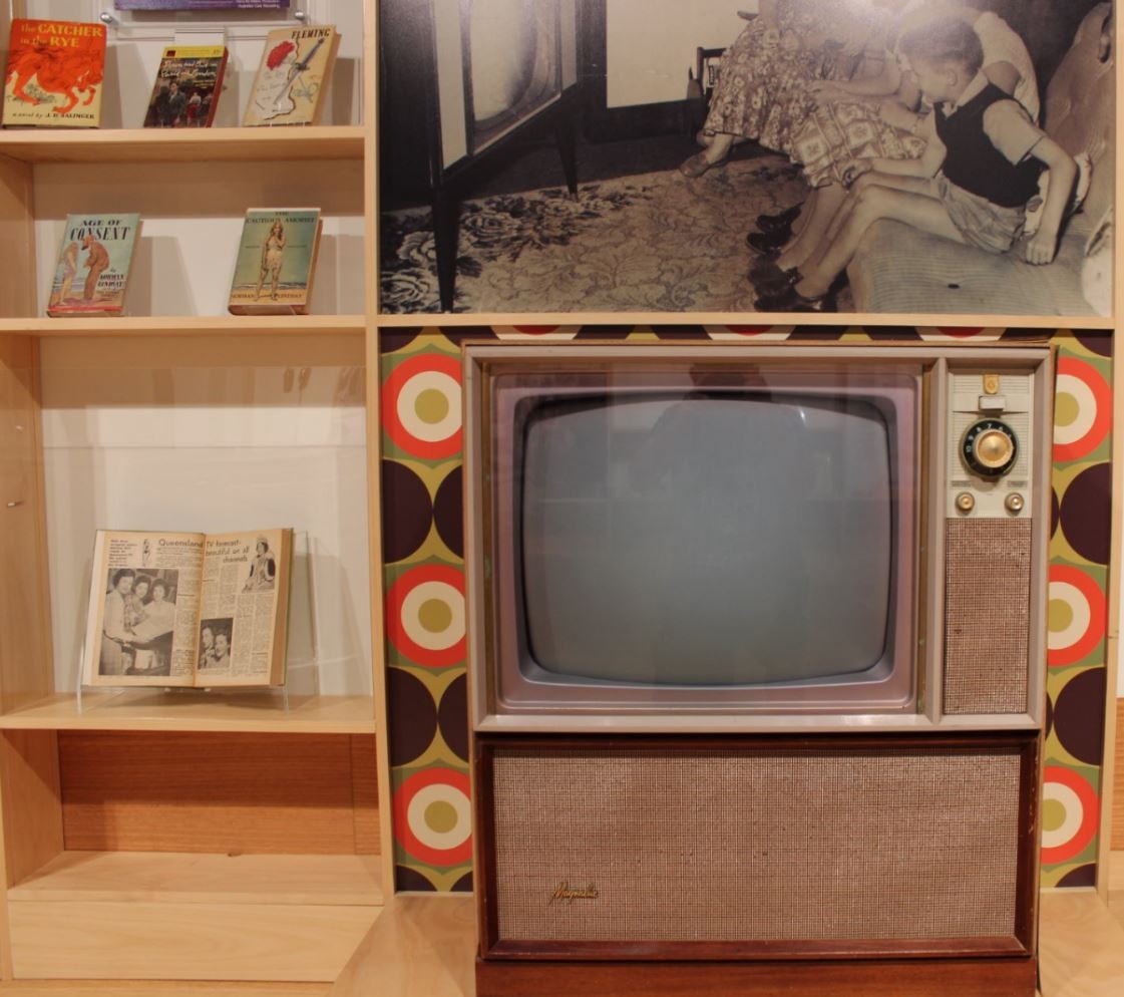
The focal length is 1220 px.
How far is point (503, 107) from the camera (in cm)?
206.7
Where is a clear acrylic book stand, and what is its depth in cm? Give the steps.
Location: (240, 693)
Edge pixels: (77, 711), (316, 626)
Span in the image = √((316 − 77)² + (711 − 626)²) = 254 px
True span ≈ 46.1 cm
Distance from the camera = focal length × true span ÷ span in the image = 1220 × 46.1 ÷ 254 = 221.4 cm
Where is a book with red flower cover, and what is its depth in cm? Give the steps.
Location: (293, 76)
Edge pixels: (264, 124), (323, 25)
Span in the image = √((323 − 264)² + (124 − 25)²) = 115 px
True span ≈ 19.7 cm
Distance from the camera = focal length × true span ÷ span in the image = 1220 × 19.7 ÷ 115 = 209.0 cm
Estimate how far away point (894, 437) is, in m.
1.691
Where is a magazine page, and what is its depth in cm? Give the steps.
Location: (142, 608)
Edge pixels: (131, 685), (154, 533)
Span in the image = √((154 − 131)² + (685 − 533)²) = 154 px
True span ≈ 26.7 cm
Distance from the camera = focal length × true span ÷ span in the image = 1220 × 26.7 ÷ 154 = 211.5 cm
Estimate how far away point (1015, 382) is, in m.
1.673
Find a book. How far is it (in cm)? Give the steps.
Location: (188, 609)
Edge pixels: (86, 621), (287, 598)
Span in the image = √((287 − 86)² + (621 − 598)²) = 202 px
True span ≈ 35.0 cm
Distance from the camera = focal length × true span ÷ span in the image = 1220 × 35.0 ÷ 202 = 211.4 cm
